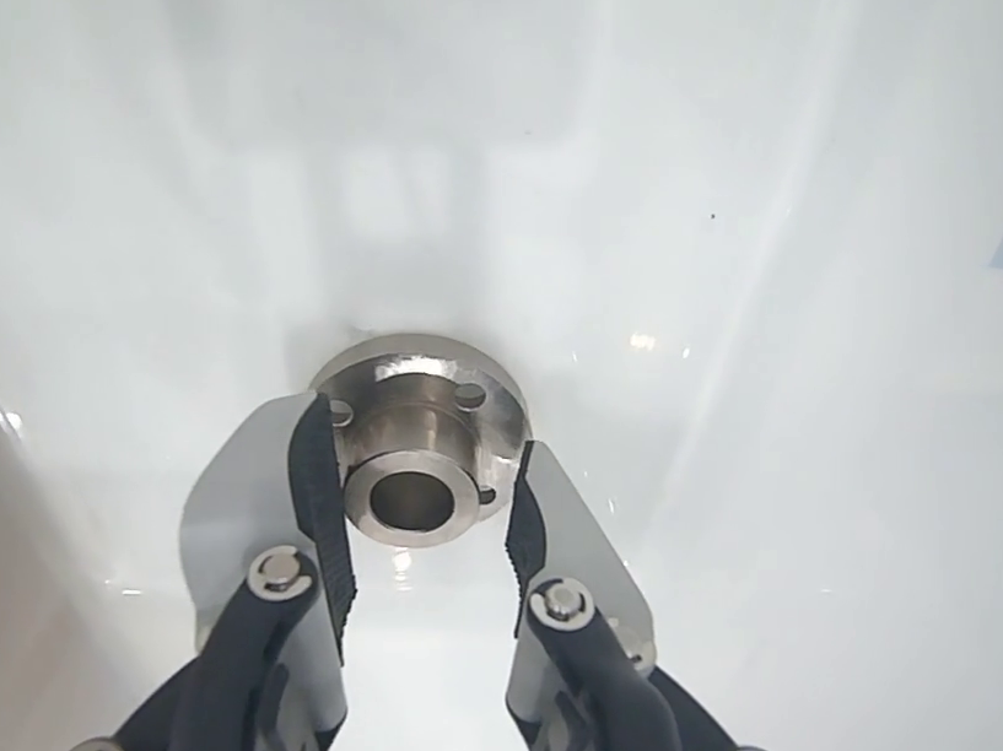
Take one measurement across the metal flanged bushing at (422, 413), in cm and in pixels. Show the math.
True size: about 4.7 cm
Endpoints: (401, 336), (456, 535)
Size in the image = sqrt((456 - 401)^2 + (535 - 336)^2) = 206 px
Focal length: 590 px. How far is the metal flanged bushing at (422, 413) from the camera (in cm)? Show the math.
Distance = focal length * true size / size in the image = 590 * 4.7 / 206 = 13.5 cm
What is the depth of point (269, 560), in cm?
8.8
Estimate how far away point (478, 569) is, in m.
0.176
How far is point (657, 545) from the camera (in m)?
0.168
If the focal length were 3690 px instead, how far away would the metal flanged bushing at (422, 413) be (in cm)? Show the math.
Distance = focal length * true size / size in the image = 3690 * 4.7 / 206 = 84.2 cm
